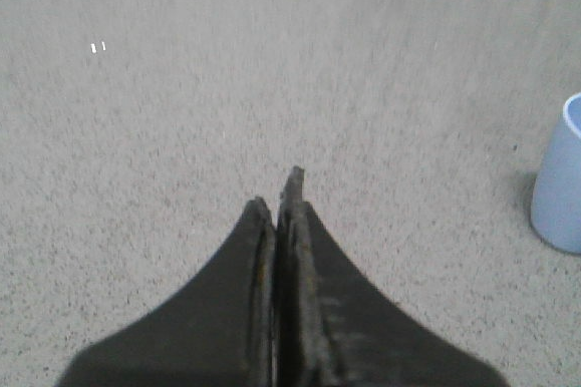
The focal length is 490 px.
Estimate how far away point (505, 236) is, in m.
0.391
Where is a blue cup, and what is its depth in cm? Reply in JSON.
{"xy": [567, 206], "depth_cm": 35.3}
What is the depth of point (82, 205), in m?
0.398
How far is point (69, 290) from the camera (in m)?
0.338
